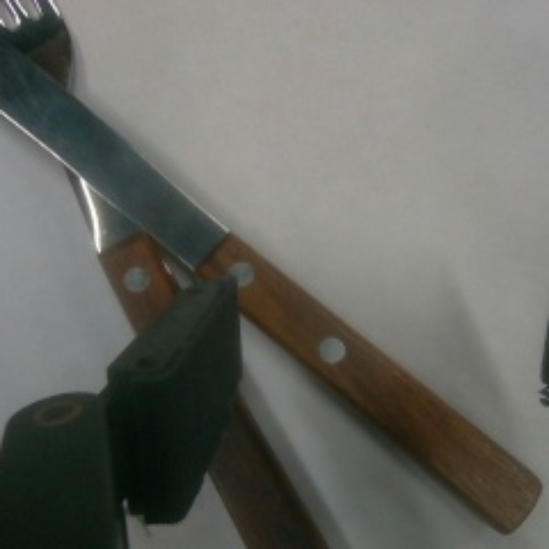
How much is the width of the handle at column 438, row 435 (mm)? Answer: 14 mm.
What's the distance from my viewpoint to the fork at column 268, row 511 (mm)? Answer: 117 mm.
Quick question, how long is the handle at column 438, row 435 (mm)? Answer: 97 mm.
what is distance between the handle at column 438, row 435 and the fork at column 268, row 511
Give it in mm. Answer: 44 mm.
